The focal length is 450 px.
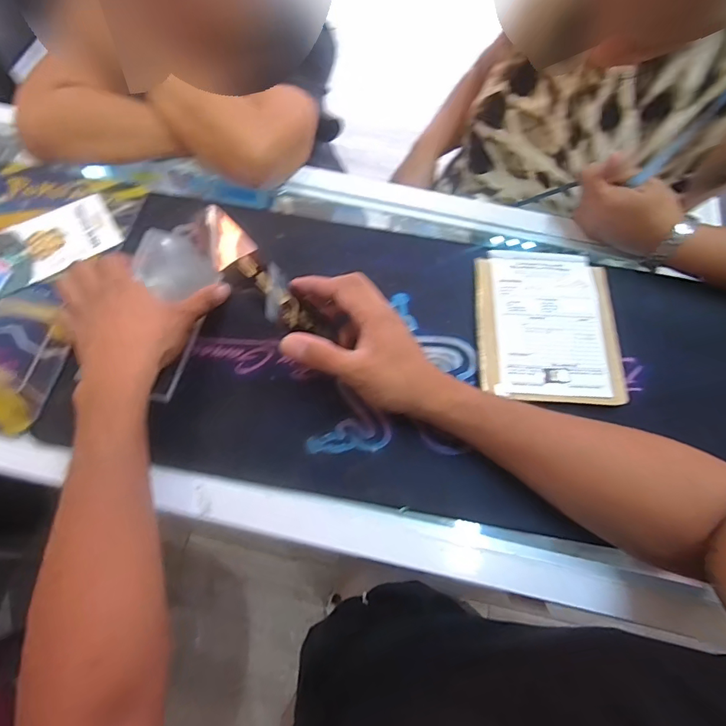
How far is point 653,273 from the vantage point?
0.493 metres

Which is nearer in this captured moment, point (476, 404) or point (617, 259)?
point (476, 404)

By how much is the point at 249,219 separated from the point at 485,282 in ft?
0.892

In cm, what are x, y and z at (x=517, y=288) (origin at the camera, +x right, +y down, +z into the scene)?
(16.1, -7.7, 46.9)

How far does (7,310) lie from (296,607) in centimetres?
114.1

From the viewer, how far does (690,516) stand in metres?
0.319

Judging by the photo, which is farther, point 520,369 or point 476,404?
point 520,369

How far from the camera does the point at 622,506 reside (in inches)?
13.54

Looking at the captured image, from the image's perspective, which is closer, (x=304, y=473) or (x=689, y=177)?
(x=304, y=473)

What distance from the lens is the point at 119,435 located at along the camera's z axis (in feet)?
1.081

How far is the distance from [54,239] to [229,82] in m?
0.275

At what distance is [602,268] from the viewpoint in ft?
1.613

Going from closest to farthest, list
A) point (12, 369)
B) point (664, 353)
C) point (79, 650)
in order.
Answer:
point (79, 650), point (12, 369), point (664, 353)

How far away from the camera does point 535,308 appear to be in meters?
0.459

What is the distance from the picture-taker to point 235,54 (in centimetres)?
53.6

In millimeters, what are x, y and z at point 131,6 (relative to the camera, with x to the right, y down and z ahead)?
(-237, -366, 460)

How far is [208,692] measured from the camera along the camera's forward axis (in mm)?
1211

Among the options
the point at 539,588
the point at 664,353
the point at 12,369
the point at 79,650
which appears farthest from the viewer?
the point at 664,353

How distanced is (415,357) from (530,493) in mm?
156

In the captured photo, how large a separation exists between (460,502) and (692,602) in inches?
8.02

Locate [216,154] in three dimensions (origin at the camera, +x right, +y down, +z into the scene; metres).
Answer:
(-0.161, -0.228, 0.492)

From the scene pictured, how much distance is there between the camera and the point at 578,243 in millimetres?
526

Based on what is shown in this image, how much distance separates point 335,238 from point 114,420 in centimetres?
30.9
